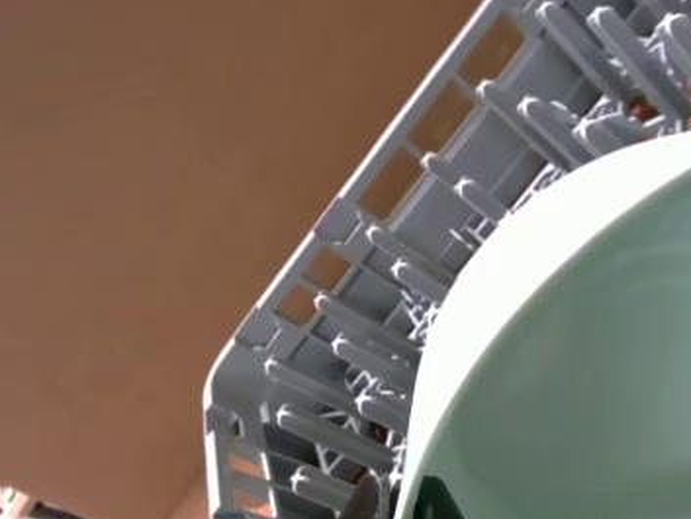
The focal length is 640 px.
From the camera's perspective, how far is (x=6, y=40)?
1.622ft

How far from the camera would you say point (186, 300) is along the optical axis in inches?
23.33

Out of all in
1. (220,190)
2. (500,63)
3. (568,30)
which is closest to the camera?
(568,30)

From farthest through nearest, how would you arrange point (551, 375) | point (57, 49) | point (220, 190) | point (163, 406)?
point (163, 406), point (220, 190), point (57, 49), point (551, 375)

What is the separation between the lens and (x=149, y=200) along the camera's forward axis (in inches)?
21.85

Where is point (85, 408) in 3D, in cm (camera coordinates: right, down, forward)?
(-24.1, 13.9, 61.2)

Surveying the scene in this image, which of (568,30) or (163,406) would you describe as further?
(163,406)

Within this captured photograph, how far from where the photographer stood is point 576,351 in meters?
0.145

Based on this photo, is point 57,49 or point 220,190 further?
point 220,190

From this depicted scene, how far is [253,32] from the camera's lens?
1.738 feet

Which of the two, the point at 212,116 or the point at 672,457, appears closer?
the point at 672,457

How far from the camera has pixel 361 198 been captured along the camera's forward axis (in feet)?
1.424

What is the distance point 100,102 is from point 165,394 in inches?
10.70

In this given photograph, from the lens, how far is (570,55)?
380 millimetres

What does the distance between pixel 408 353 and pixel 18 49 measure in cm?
36.3

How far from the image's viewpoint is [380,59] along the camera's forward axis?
556 mm

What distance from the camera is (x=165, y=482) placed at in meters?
0.657

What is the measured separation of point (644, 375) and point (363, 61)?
45.5 cm

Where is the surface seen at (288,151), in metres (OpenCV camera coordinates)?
(-0.048, -0.093, 0.565)

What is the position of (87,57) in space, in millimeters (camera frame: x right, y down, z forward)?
(-195, -153, 509)

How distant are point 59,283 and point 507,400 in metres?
0.507

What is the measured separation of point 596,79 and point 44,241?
44.6 centimetres

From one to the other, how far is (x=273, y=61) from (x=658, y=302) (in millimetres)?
452
